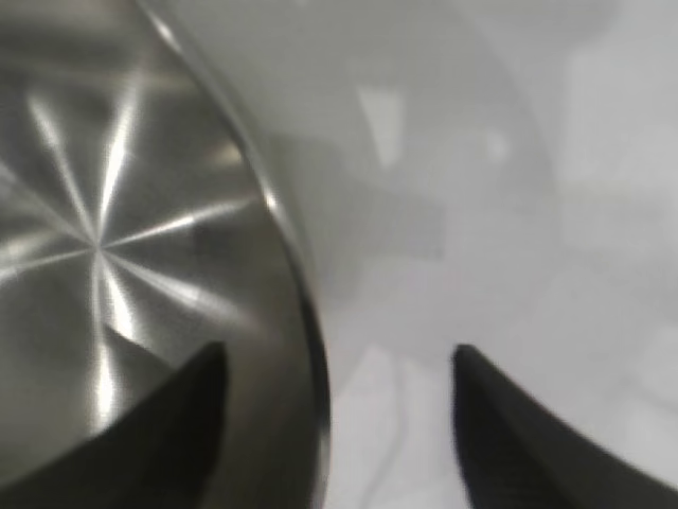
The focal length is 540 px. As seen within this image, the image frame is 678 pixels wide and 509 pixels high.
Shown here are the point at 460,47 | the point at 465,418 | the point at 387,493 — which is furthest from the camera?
the point at 387,493

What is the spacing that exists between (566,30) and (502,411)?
123 mm

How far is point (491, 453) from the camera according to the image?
0.10m

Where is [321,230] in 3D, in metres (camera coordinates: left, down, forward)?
(0.008, -0.005, 0.202)

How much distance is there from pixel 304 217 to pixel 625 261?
0.362 ft

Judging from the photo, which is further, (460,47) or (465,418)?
(460,47)

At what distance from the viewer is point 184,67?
0.646ft

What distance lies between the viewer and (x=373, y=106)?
185 millimetres

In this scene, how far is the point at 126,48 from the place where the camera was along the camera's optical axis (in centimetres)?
19.7

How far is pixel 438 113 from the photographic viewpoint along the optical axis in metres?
0.18

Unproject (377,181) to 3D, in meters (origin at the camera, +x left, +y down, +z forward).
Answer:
(-0.012, -0.022, 0.192)

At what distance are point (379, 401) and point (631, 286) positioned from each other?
0.10m

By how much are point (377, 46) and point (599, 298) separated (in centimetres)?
11.2

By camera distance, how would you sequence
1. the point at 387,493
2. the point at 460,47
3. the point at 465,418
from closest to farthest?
the point at 465,418, the point at 460,47, the point at 387,493

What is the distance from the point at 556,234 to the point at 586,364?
0.05 meters

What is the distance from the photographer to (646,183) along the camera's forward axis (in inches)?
6.76

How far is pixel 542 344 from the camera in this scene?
7.63 inches

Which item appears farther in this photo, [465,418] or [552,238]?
[552,238]

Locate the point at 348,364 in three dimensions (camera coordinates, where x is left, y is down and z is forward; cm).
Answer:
(-0.2, 4.8, 21.4)

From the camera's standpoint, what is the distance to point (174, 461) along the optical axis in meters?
0.09

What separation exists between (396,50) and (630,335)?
12.4 centimetres

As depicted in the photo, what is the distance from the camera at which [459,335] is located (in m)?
0.20
